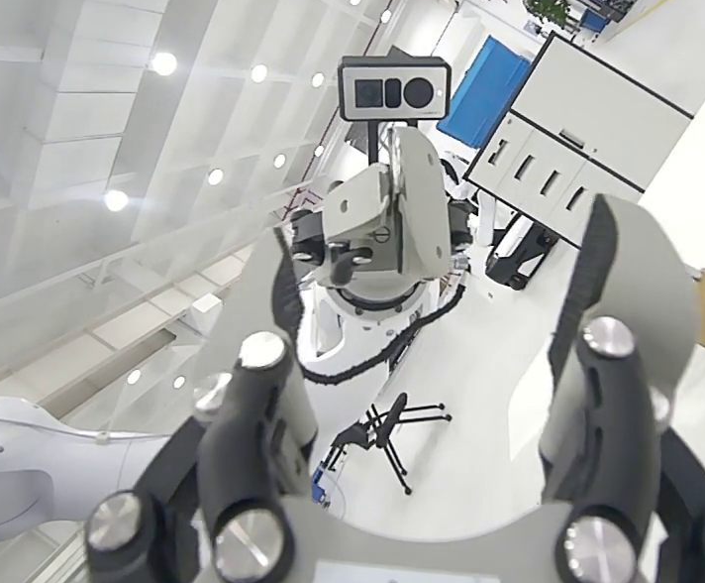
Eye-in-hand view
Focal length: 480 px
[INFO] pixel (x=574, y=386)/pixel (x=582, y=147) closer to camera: pixel (x=574, y=386)
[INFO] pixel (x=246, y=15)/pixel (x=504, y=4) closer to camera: pixel (x=246, y=15)
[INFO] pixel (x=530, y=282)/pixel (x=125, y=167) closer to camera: pixel (x=530, y=282)
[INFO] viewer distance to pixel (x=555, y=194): 6 feet
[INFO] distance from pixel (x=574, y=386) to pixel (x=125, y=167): 16 feet
